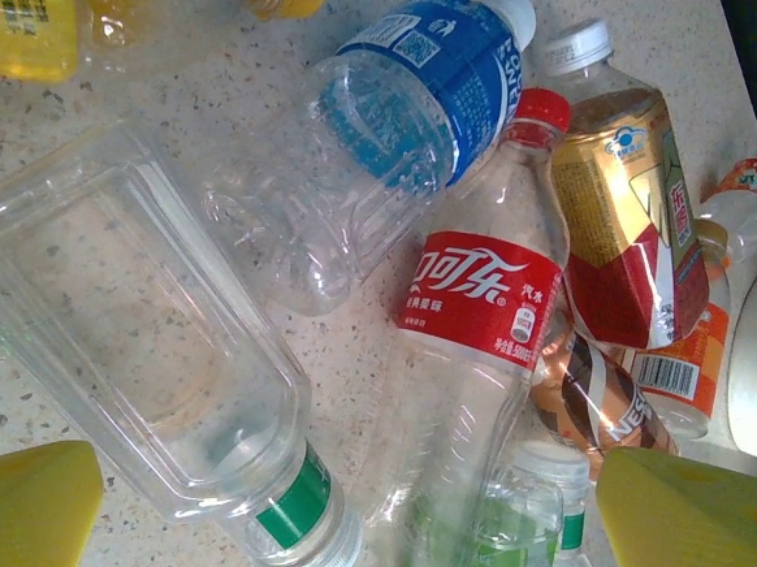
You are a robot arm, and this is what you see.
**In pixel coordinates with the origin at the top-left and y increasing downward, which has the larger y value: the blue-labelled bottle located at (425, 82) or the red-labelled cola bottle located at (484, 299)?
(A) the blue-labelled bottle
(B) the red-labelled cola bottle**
B

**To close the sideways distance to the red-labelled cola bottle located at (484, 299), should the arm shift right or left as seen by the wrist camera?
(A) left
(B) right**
B

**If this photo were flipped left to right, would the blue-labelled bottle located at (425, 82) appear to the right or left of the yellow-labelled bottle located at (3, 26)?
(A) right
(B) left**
B

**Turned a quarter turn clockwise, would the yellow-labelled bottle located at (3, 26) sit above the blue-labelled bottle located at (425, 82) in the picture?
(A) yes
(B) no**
A

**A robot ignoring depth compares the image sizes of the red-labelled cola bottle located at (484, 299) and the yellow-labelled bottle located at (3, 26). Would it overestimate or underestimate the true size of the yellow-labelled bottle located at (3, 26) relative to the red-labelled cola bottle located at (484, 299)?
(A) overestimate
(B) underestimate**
A

